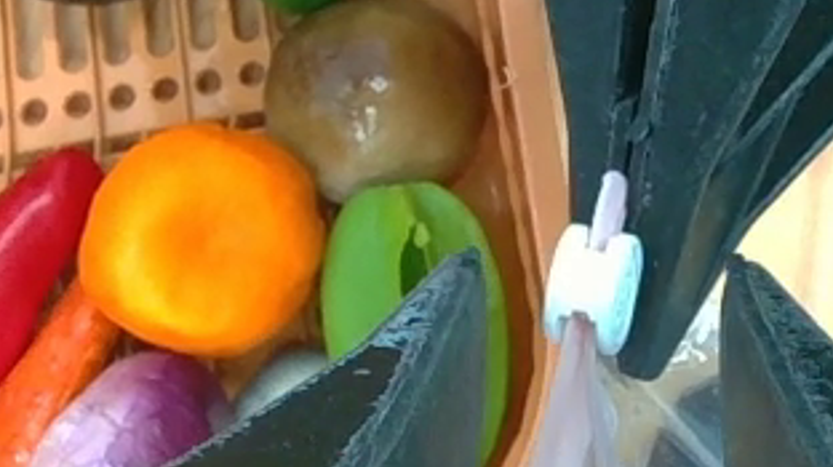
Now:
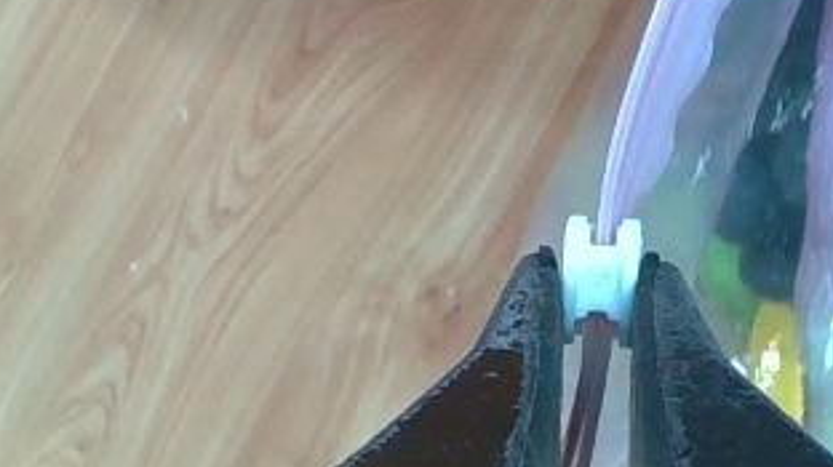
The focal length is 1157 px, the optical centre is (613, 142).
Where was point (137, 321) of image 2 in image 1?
out of view
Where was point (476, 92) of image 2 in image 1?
out of view
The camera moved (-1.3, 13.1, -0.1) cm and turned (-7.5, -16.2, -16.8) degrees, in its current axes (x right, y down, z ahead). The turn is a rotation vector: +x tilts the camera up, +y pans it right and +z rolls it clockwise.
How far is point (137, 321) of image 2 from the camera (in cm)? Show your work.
In image 1: out of view, so can't triangulate
Estimated depth ≈ 45.7 cm
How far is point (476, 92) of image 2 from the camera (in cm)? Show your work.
In image 1: out of view, so can't triangulate
Estimated depth ≈ 43.9 cm
